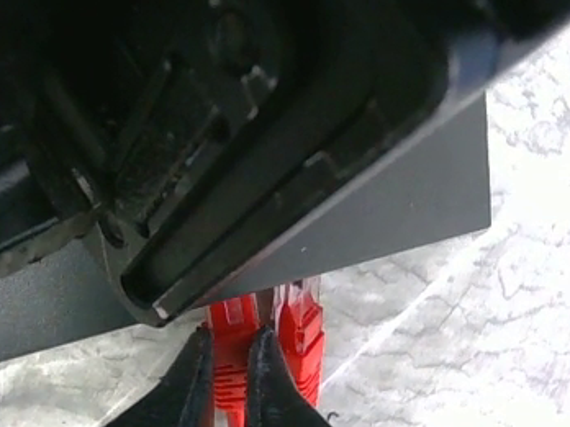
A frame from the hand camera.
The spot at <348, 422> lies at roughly 177 mm from the camera.
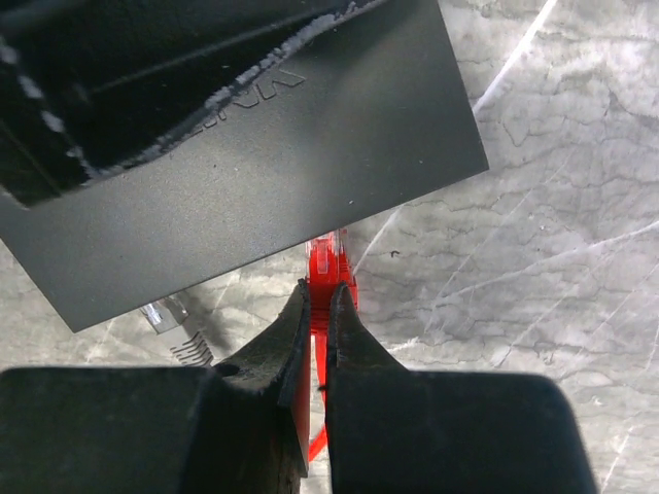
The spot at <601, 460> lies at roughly 190 mm from the camera.
